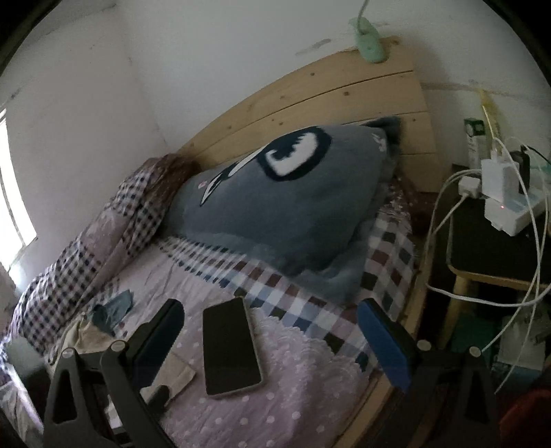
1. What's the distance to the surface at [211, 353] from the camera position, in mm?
The camera is 257 mm from the surface at [211, 353].
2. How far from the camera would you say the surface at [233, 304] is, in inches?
Its depth is about 13.1 in.
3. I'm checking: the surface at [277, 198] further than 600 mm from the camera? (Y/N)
N
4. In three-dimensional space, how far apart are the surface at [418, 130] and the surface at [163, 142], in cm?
Best guess: 152.1 cm.
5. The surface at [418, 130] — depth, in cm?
About 34.5 cm from the camera.
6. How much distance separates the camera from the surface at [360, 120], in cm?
Close to 43.1 cm.
